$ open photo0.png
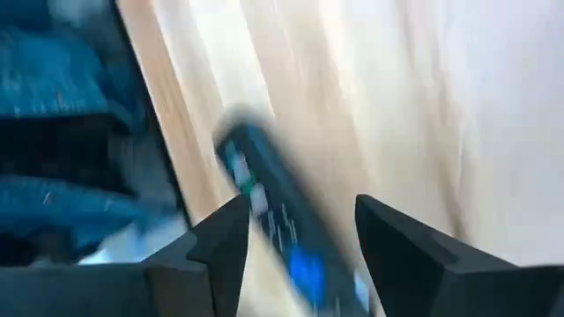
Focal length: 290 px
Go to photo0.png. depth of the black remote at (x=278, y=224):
0.176 meters
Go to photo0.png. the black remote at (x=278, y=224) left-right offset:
0.013 meters left
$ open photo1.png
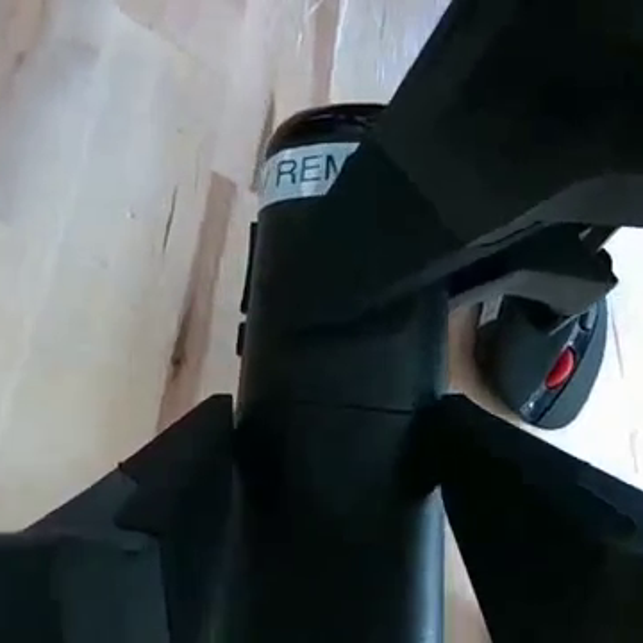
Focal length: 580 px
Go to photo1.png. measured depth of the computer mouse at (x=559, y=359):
0.231 meters
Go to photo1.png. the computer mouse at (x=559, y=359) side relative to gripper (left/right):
right
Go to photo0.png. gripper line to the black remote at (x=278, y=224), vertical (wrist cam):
0.044 meters down
